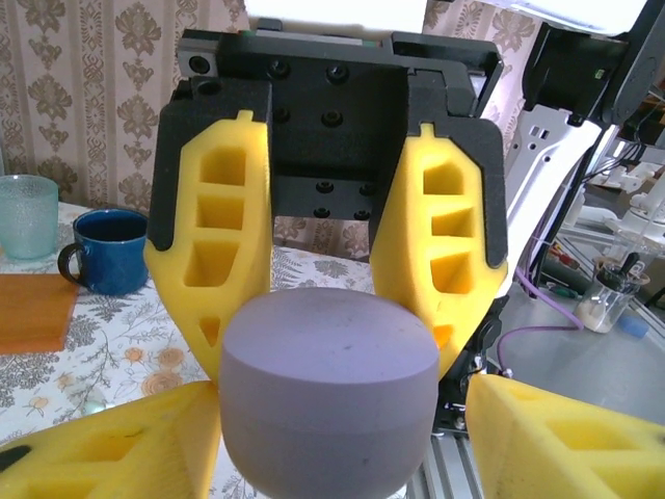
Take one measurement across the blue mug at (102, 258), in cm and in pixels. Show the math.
True size ≈ 11.0 cm
Endpoints: (102, 210), (102, 293)
Apparent size = 293 − 210 = 83 px
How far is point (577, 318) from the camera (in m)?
0.730
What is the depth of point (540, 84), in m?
0.375
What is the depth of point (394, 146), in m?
0.118
